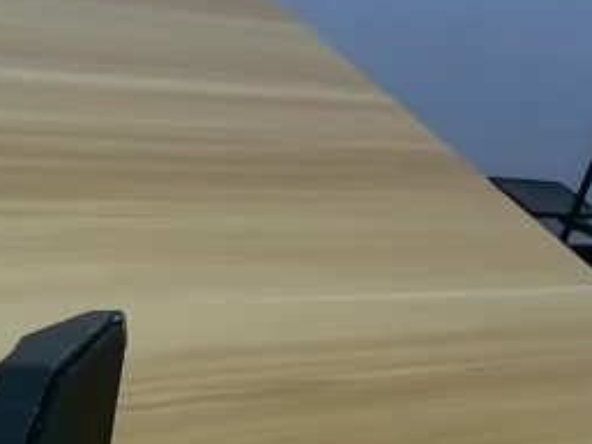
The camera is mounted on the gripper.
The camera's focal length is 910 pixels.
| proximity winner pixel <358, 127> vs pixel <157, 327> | pixel <157, 327> |
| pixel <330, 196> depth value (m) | 0.379 |
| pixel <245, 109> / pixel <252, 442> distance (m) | 0.249 |
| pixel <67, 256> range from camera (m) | 0.299 |
